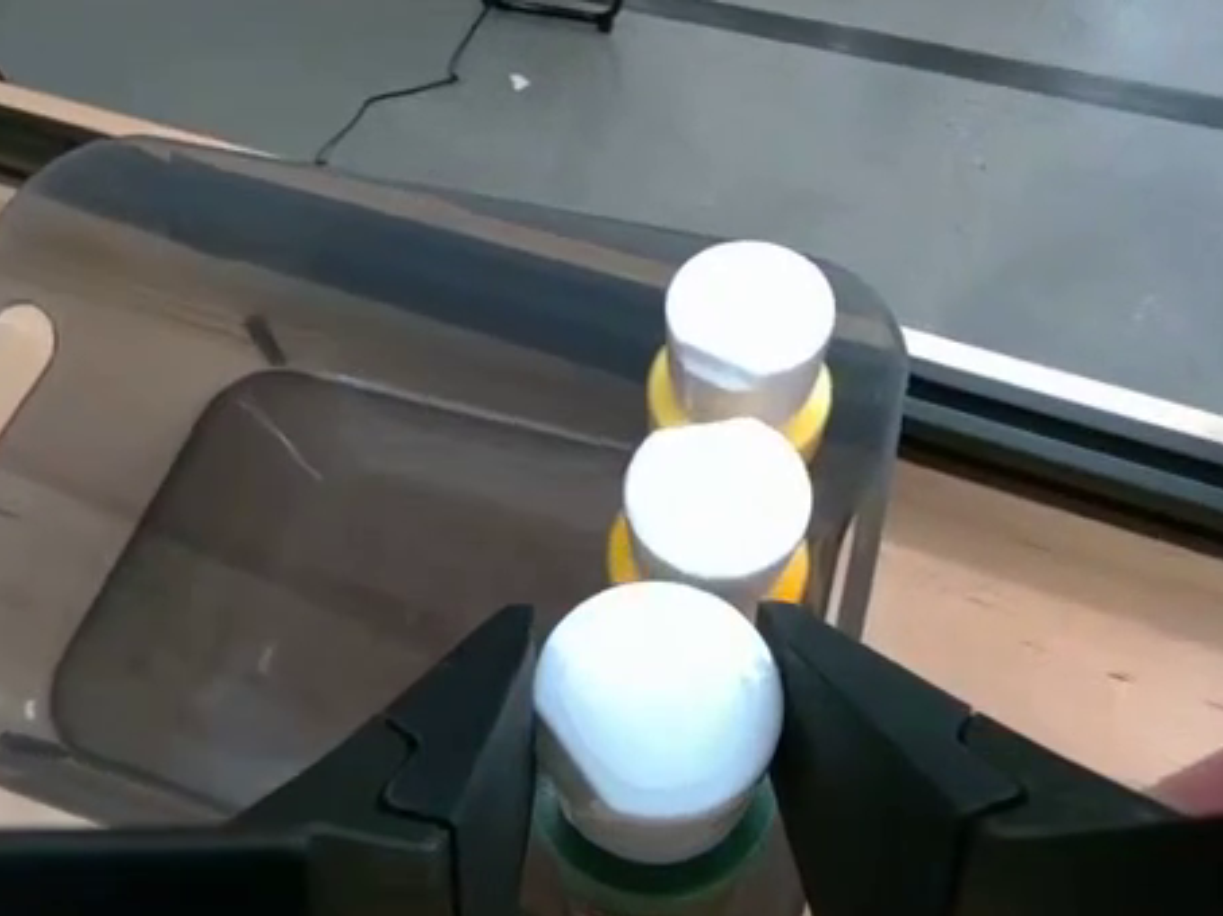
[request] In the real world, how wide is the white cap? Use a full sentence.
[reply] The white cap is approximately 2.5 cm in width.
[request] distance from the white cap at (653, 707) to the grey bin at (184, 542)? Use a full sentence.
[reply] The actual distance between the white cap and the grey bin is close to 19.7 cm.
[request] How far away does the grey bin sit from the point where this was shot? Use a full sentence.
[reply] The z-distance from the camera to the grey bin is 24.6 cm.
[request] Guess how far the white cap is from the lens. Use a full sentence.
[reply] The depth at the white cap is 8.9 cm.
